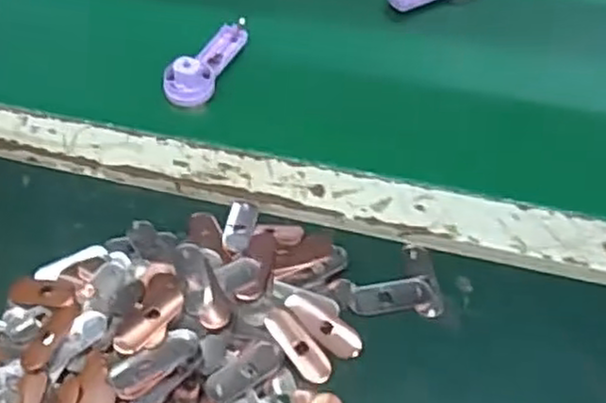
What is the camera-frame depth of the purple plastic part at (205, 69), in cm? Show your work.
Edge pixels: (165, 96), (249, 37)
Physical size parallel to the image plane ~ 8.4 cm
Size in the image = sqrt((249 - 165)**2 + (96 - 37)**2) = 103 px
Focal length ~ 710 px
Distance from the camera = focal length * physical size / size in the image = 710 * 8.4 / 103 = 57.9 cm
